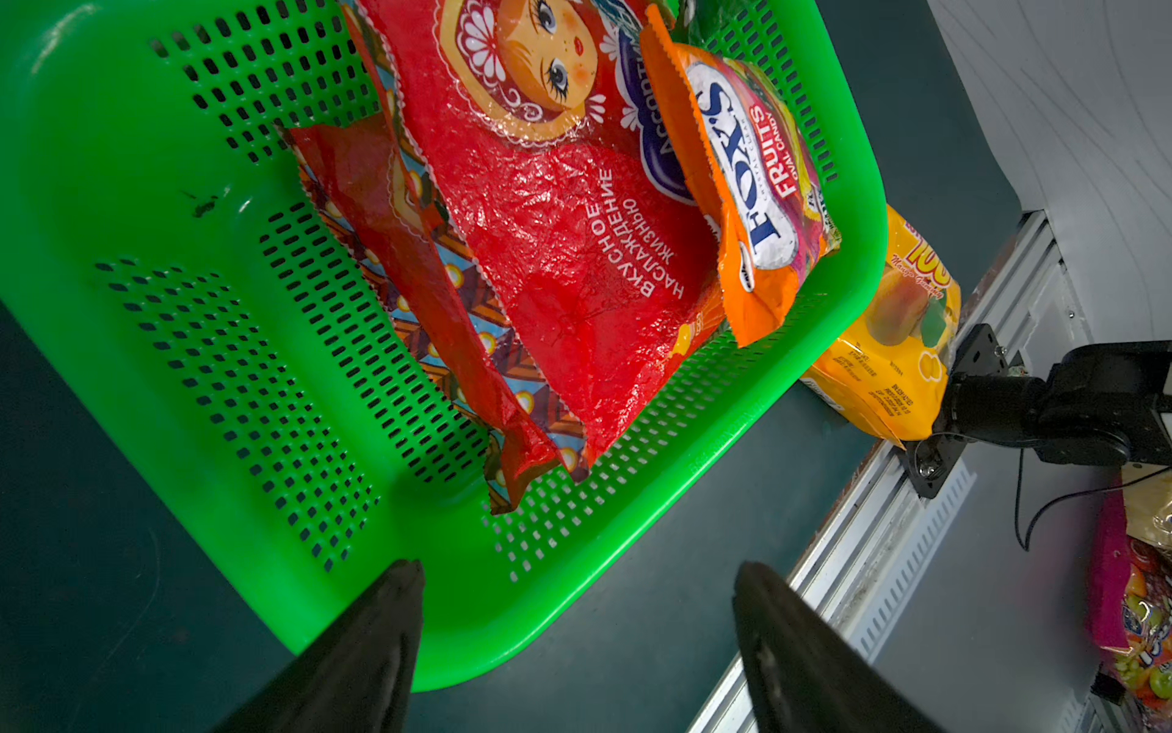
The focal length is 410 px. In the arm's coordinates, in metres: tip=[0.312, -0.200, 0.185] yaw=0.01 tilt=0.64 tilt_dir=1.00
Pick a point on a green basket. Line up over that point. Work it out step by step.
Green basket: pixel (180, 286)
Going straight down, the gripper lands at: (482, 467)
Gap right in the picture: about -0.124 m
Gap up in the picture: about 0.081 m
Picture right, in the arm's axes = (cos(yaw), sin(yaw)) = (cos(0.01), sin(0.01)) = (1.000, 0.010)
Picture up, in the arm's axes = (-sin(yaw), cos(yaw)) = (-0.010, 1.000)
Move = gap right * picture right + gap up * picture up = -0.124 * (1.000, 0.010) + 0.081 * (-0.010, 1.000) = (-0.125, 0.080) m
Target = tip + move = (0.312, -0.200) + (-0.125, 0.080) = (0.187, -0.120) m
Length of the move = sqrt((-0.125)^2 + 0.080^2) = 0.148 m
Lined up before moving (within 0.02 m)? 0.148 >= 0.02, so no
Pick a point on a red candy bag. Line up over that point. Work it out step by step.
Red candy bag: pixel (519, 85)
Going straight down, the gripper lands at: (482, 467)
Gap right in the picture: about 0.001 m
Gap up in the picture: about 0.156 m
Picture right, in the arm's axes = (cos(yaw), sin(yaw)) = (cos(0.01), sin(0.01)) = (1.000, 0.010)
Picture up, in the arm's axes = (-sin(yaw), cos(yaw)) = (-0.010, 1.000)
Move = gap right * picture right + gap up * picture up = 0.001 * (1.000, 0.010) + 0.156 * (-0.010, 1.000) = (-0.001, 0.156) m
Target = tip + move = (0.312, -0.200) + (-0.001, 0.156) = (0.311, -0.044) m
Length of the move = sqrt((-0.001)^2 + 0.156^2) = 0.156 m
Lined up before moving (within 0.02 m)? 0.156 >= 0.02, so no
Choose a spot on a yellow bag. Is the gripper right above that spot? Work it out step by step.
Yellow bag: pixel (881, 375)
Going straight down, the gripper lands at: (482, 467)
Gap right in the picture: about 0.277 m
Gap up in the picture: about 0.047 m
Picture right, in the arm's axes = (cos(yaw), sin(yaw)) = (cos(0.01), sin(0.01)) = (1.000, 0.010)
Picture up, in the arm's axes = (-sin(yaw), cos(yaw)) = (-0.010, 1.000)
Move = gap right * picture right + gap up * picture up = 0.277 * (1.000, 0.010) + 0.047 * (-0.010, 1.000) = (0.277, 0.050) m
Target = tip + move = (0.312, -0.200) + (0.277, 0.050) = (0.589, -0.150) m
Length of the move = sqrt(0.277^2 + 0.050^2) = 0.281 m
Lined up (within 0.02 m)? 0.281 >= 0.02, so no
